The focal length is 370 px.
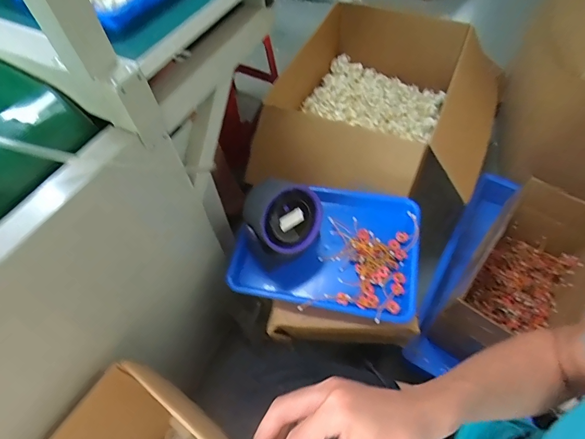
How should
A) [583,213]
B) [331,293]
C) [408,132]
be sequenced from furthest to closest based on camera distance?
[408,132] → [583,213] → [331,293]

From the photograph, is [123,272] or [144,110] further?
[123,272]

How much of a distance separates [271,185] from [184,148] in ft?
0.544

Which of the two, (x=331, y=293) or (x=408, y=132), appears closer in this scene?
(x=331, y=293)

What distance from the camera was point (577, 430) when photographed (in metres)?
0.284

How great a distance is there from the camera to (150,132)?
44.6cm

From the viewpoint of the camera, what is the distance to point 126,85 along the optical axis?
39.5cm

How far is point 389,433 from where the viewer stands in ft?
0.891

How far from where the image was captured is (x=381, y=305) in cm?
64.5

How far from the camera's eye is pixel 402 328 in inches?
24.76

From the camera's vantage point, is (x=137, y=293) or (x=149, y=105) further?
(x=137, y=293)

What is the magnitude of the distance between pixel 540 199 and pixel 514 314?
0.907 ft

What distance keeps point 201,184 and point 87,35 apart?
0.271m

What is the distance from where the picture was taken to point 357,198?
75.6cm

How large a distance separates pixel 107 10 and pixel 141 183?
21.3 centimetres

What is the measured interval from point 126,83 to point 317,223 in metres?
0.354

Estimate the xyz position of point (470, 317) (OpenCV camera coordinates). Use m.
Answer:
(0.340, 0.187, 0.712)

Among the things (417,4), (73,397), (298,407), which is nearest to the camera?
(298,407)

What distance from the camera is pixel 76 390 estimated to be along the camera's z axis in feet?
1.749

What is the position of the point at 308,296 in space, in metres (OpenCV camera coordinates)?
(0.029, 0.138, 0.667)

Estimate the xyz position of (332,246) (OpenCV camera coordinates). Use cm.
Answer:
(7.7, 5.3, 71.6)

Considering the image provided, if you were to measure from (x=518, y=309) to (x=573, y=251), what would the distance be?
245mm

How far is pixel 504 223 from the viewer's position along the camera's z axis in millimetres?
771
